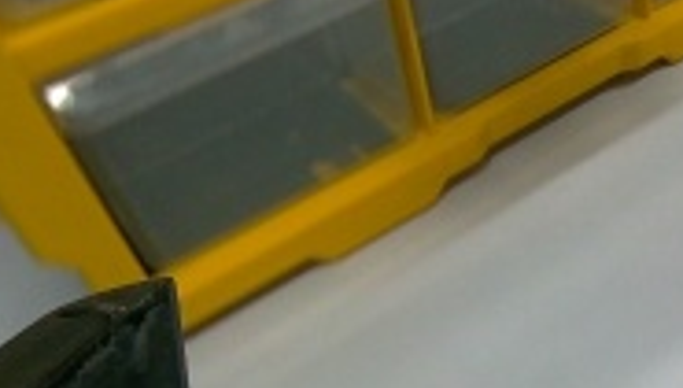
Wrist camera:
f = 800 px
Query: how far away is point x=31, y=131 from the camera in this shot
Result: 0.241 m.
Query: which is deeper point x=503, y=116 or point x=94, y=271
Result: Point x=503, y=116.
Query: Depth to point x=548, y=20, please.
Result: 0.337 m.
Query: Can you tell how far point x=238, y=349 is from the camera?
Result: 0.298 m.
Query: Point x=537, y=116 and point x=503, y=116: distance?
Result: 0.020 m.
